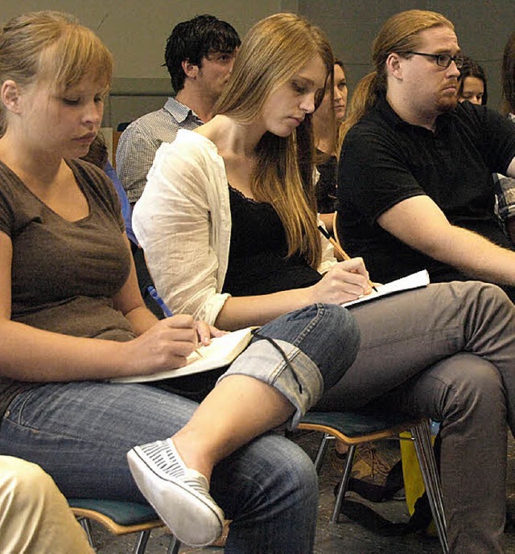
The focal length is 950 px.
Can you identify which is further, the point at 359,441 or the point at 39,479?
the point at 359,441

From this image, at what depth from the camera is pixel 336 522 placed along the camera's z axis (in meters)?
2.31

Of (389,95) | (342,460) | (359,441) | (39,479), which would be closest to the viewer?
(39,479)

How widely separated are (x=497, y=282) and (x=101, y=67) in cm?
106

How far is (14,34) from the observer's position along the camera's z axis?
4.94 ft

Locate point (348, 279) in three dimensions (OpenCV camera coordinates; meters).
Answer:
(0.17, 0.00, 1.80)

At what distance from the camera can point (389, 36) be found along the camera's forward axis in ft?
7.71

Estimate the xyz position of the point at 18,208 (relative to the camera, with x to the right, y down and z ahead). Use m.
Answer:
(-0.37, -0.11, 1.47)

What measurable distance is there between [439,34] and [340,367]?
1.12 m

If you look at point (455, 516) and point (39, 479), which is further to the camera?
point (455, 516)

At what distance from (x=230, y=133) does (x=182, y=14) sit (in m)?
3.01

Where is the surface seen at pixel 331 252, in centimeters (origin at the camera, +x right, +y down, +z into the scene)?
(17, -6, 221)

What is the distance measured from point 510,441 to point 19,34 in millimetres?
2005

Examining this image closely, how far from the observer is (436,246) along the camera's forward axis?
6.90ft

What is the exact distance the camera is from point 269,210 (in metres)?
2.02

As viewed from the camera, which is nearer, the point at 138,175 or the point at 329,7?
the point at 138,175

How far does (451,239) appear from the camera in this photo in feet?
6.86

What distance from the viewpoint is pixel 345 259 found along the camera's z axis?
2264 millimetres

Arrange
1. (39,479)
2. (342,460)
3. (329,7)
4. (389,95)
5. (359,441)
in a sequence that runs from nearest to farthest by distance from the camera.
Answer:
(39,479) < (359,441) < (389,95) < (342,460) < (329,7)

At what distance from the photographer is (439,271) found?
7.27 ft

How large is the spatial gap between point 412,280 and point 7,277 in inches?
30.6

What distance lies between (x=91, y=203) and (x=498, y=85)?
13.7 feet

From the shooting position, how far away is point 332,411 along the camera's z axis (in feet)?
5.97
